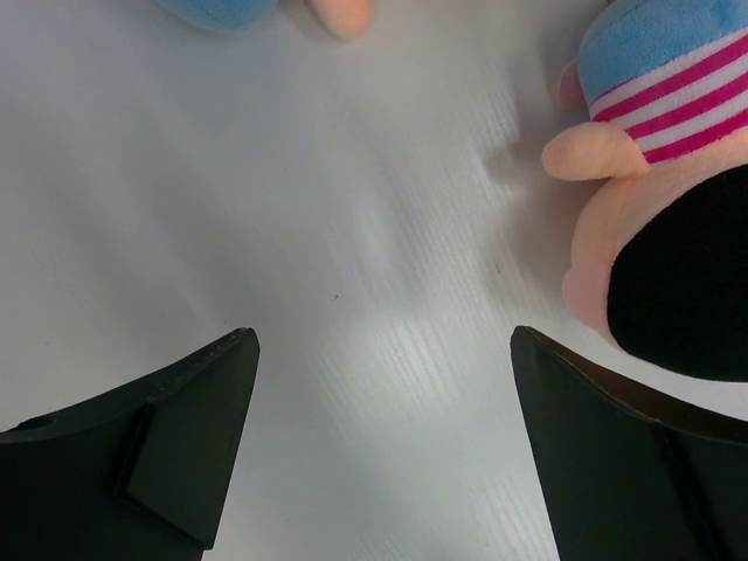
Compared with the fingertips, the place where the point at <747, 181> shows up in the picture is higher.
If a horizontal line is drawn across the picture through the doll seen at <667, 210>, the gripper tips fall below it.
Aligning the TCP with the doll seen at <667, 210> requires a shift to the right.
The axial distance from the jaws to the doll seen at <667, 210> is 52 mm.
